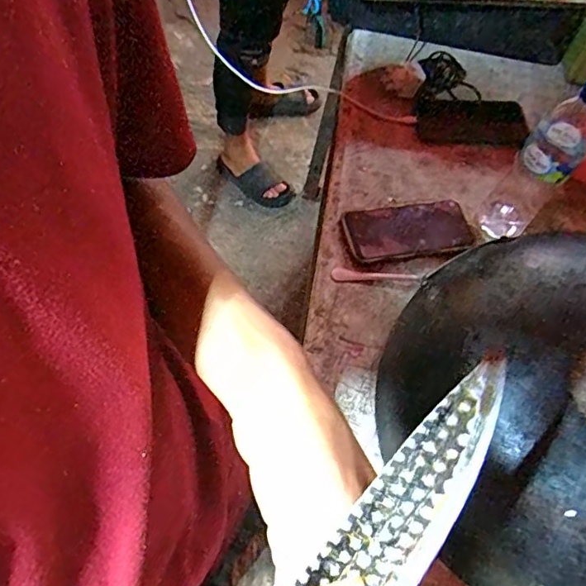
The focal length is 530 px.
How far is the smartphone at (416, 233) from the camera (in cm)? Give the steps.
Edges: (343, 240), (470, 224)
True span across the view ≈ 16.4 cm
Span in the image = √((470 − 343)² + (240 − 224)²) = 128 px
Depth = focal length × true span ÷ span in the image = 530 × 16.4 ÷ 128 = 67.9 cm
